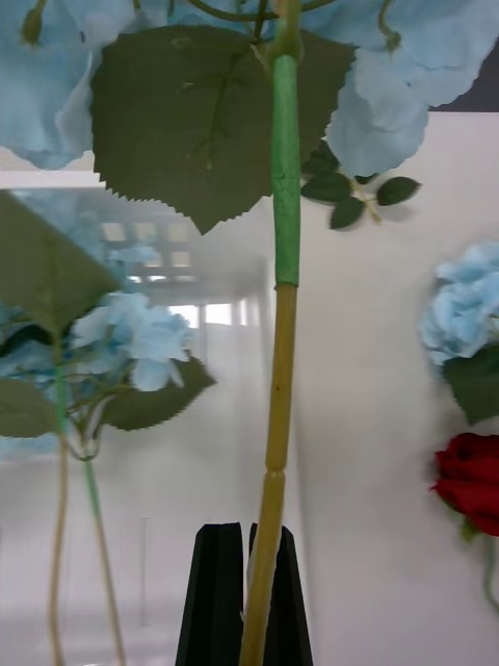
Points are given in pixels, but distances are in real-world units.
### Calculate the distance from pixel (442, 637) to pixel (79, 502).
It's about 30.7 centimetres.

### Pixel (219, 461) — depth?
33.9 centimetres from the camera.

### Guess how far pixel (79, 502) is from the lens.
That's 32.0 centimetres.

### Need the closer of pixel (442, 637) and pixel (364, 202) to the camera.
Going with pixel (442, 637).

